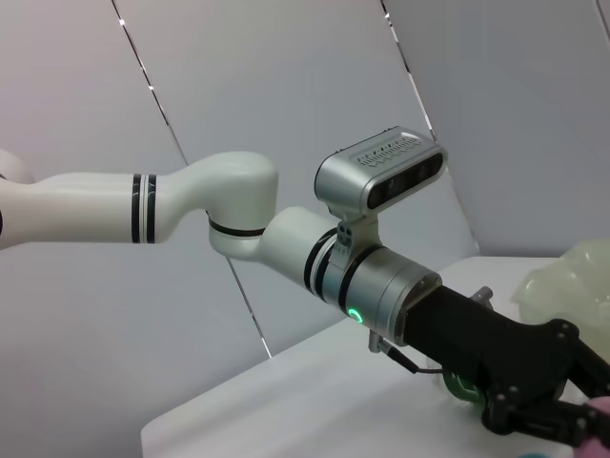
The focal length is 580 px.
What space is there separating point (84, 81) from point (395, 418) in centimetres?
63.1

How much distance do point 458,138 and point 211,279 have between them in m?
0.452

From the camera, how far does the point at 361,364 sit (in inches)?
28.11

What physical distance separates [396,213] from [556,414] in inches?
25.68

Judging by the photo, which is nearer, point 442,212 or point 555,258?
point 555,258

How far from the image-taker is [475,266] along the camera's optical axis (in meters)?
0.939

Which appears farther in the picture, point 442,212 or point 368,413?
point 442,212

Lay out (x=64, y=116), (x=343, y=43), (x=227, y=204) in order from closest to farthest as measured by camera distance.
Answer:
(x=227, y=204) < (x=64, y=116) < (x=343, y=43)

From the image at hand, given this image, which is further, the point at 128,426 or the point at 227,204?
the point at 128,426

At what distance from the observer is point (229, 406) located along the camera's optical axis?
763 mm

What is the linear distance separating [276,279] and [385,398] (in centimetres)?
36.7

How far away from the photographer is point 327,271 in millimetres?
465

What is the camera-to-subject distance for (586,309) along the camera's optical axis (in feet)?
1.792

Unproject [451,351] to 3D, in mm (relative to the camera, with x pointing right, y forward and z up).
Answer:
(95, 395, -83)

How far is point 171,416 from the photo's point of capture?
2.705ft

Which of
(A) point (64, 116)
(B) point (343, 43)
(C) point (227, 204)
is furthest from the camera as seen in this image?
(B) point (343, 43)

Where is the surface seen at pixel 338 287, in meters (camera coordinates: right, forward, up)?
(0.022, 0.454, -0.045)

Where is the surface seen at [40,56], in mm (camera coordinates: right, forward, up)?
(-380, 817, 243)

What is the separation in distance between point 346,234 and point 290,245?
0.236 ft

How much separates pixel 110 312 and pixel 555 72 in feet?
2.231

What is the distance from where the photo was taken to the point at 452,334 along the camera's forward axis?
0.397m

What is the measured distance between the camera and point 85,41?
834mm

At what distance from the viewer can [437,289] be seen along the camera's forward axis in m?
0.434
